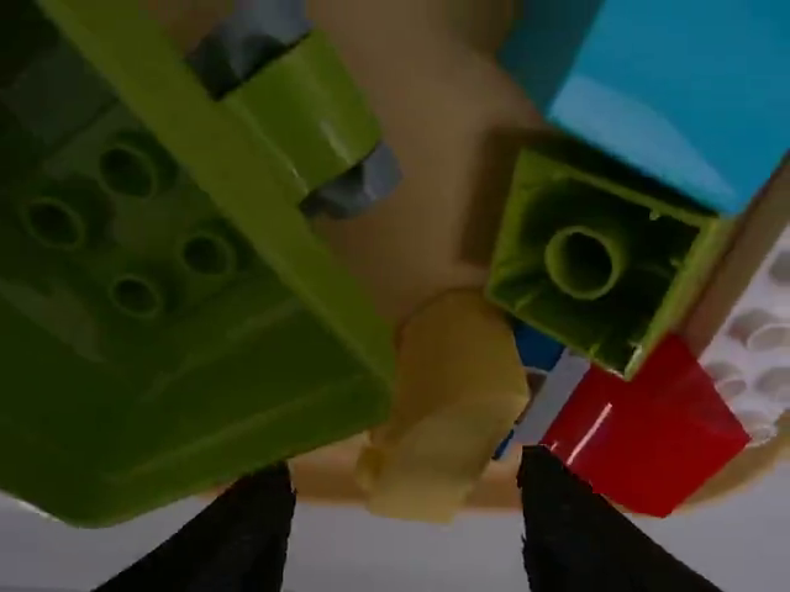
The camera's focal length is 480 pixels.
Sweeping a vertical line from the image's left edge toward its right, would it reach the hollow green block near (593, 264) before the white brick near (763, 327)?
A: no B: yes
B
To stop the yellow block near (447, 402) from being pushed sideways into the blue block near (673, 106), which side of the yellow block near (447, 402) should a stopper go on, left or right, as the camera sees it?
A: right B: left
A
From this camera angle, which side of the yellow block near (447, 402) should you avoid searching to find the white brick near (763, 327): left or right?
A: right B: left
B
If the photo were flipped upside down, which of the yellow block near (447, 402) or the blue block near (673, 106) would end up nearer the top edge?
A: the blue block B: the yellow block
B
